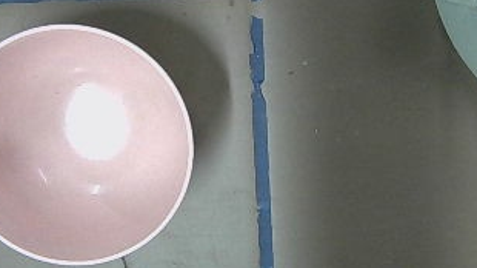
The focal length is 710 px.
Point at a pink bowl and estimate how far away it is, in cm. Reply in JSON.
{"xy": [71, 131], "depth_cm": 49.5}
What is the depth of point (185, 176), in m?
0.434
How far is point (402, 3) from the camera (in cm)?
48.2
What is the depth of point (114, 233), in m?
0.461
